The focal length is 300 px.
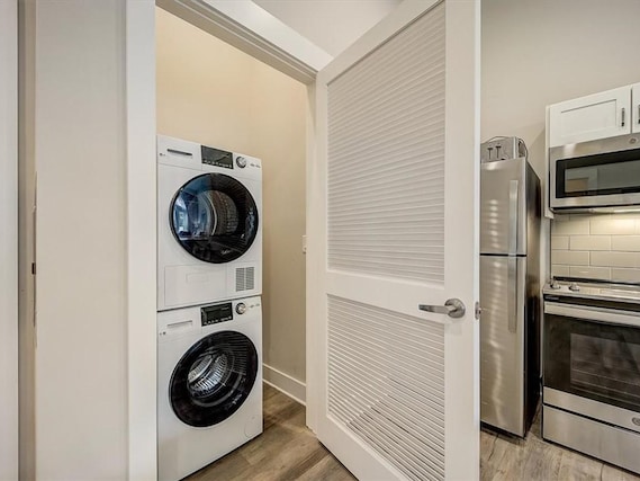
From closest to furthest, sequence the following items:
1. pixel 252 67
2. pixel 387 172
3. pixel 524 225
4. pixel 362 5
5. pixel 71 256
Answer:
pixel 71 256
pixel 387 172
pixel 524 225
pixel 362 5
pixel 252 67

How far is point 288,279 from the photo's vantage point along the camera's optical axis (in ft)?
7.61

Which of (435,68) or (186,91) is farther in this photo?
(186,91)

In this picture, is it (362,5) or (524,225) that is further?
(362,5)

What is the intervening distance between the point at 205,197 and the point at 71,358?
0.83 m

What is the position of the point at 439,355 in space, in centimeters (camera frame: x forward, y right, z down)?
(113, 44, 43)

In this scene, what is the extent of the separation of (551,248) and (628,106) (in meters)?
0.99

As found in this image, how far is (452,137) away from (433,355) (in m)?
0.80

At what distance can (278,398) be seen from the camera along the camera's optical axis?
224 cm

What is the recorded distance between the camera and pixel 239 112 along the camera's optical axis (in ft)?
8.48

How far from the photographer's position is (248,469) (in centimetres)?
152

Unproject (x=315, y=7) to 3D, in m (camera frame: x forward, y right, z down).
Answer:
(1.71, -0.03, -1.34)

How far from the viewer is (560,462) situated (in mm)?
1636

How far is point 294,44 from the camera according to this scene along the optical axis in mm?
1542

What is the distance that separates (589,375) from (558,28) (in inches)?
93.1

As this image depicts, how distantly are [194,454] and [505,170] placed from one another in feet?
7.42

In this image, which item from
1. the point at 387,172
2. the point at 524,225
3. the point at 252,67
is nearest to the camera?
the point at 387,172

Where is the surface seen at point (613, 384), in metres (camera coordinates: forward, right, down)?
(1.61, 1.52, 0.75)

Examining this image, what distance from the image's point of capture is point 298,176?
2218 millimetres

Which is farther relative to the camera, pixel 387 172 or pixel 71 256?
pixel 387 172

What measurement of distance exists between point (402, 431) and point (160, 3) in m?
2.02

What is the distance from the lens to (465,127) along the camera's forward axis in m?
1.03

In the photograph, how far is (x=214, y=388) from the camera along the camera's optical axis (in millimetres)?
1572
